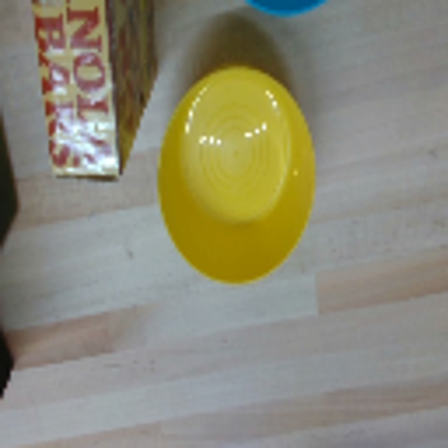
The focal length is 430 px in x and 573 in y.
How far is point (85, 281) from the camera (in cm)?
38.5
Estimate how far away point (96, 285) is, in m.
0.39
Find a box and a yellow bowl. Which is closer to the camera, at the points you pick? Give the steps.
Box: at (96, 89), depth ≈ 19.8 cm
Yellow bowl: at (239, 173), depth ≈ 34.1 cm
Comparison: 19.8 < 34.1
Answer: box
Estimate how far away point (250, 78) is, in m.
0.32
